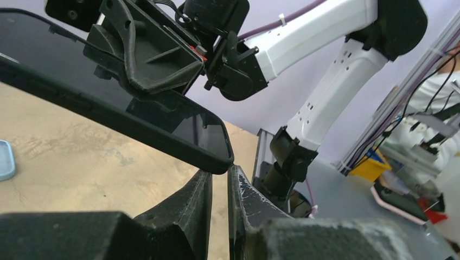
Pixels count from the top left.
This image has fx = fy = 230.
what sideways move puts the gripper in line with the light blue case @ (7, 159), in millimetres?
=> Roughly 316 millimetres left for the light blue case @ (7, 159).
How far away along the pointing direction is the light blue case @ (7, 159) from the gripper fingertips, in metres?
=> Approximately 0.11 metres.
